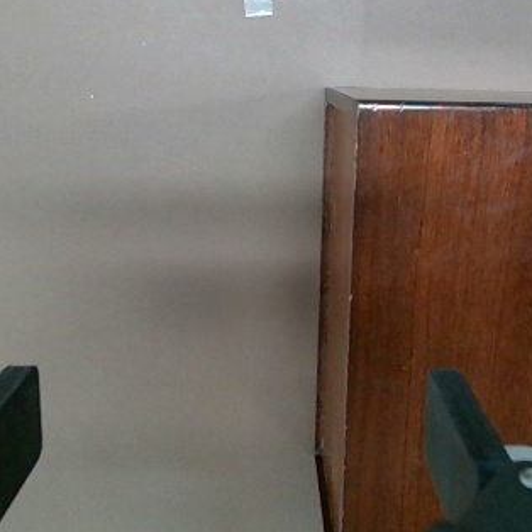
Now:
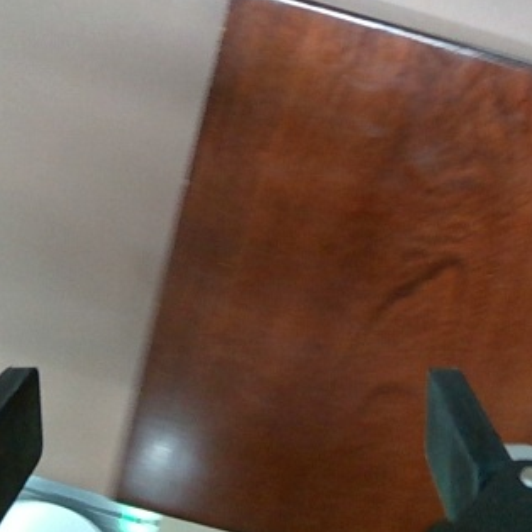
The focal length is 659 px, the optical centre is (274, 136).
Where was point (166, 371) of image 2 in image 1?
[370, 495]
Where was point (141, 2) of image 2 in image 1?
[214, 145]
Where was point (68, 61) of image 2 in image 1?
[156, 218]
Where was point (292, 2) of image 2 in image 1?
[410, 107]
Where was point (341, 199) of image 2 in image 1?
[499, 274]
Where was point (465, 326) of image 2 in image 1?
out of view
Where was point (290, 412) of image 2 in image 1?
hidden
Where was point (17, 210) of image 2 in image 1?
[132, 378]
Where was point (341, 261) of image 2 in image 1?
[513, 335]
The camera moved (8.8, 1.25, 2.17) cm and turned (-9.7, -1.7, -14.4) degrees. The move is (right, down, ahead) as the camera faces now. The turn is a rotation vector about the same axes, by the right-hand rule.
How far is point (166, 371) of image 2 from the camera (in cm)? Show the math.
In image 1: (370, 495)
Lens distortion: small
Corrected for the turn = (370, 495) rotated by (9.7, 1.7, 14.4) degrees = (309, 377)
Shift in x = 309 − 166 = 143 px
Pixels from centre = 309 − 274 = 35 px
Depth = (focal length × move right − pixels from centre × move ahead) ÷ shift = (659 × 8.8 − 35 × 2.17) ÷ 143 = (5799.2 − 75.95) ÷ 143 = 5723.25 ÷ 143 = 40.0 cm
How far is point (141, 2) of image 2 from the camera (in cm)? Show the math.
In image 1: (214, 145)
Lens distortion: small
Corrected for the turn = (214, 145) rotated by (9.7, 1.7, 14.4) degrees = (247, 21)
Shift in x = 247 − 141 = 106 px
Pixels from centre = 247 − 274 = -27 px
Depth = (focal length × move right − pixels from centre × move ahead) ÷ shift = (659 × 8.8 − (-27) × 2.17) ÷ 106 = (5799.2 − (-58.59)) ÷ 106 = 5857.79 ÷ 106 = 55.3 cm
